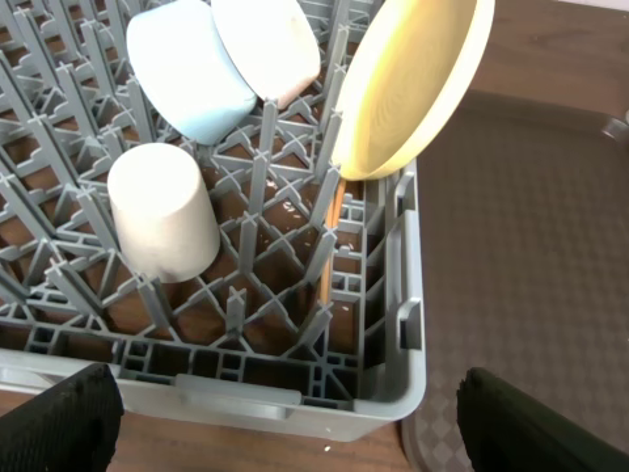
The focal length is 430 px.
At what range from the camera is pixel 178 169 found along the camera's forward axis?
0.865ft

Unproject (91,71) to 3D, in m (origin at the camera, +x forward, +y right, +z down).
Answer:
(0.410, -0.223, -0.164)

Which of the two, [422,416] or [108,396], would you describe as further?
[422,416]

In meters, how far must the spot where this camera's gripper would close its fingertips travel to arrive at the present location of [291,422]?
0.185

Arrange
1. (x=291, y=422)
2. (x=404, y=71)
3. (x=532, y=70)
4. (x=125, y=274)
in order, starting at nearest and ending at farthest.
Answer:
1. (x=291, y=422)
2. (x=125, y=274)
3. (x=404, y=71)
4. (x=532, y=70)

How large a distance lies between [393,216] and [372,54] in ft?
0.553

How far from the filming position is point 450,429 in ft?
1.048

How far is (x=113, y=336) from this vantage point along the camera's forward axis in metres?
0.295

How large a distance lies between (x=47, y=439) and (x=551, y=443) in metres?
0.080

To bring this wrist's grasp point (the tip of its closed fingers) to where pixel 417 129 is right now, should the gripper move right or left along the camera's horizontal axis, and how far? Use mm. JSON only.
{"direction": "right", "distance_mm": 71}

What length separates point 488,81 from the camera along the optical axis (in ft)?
1.734

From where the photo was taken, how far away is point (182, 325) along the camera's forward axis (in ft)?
1.041

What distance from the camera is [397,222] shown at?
1.002 feet

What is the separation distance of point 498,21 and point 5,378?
678 millimetres

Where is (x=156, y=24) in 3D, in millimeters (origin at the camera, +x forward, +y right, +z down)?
(309, -118, -158)

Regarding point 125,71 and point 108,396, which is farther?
point 125,71

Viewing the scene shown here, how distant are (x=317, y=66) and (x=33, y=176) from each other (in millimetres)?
273

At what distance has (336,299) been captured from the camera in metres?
0.354

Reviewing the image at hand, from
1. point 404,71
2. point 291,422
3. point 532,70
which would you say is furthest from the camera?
point 532,70

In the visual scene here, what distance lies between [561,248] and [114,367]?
0.402m

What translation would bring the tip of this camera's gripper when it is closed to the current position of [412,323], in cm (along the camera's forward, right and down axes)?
(16.7, 6.5, 1.9)

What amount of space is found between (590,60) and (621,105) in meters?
0.081

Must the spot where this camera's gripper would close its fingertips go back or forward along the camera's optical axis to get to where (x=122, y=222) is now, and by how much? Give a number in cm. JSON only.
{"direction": "forward", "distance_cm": 16.5}

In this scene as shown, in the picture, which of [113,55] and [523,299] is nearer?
[523,299]

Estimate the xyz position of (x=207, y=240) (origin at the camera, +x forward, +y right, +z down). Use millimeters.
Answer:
(304, -77, 3)

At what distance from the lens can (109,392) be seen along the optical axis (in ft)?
0.300

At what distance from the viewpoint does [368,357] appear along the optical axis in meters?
0.319
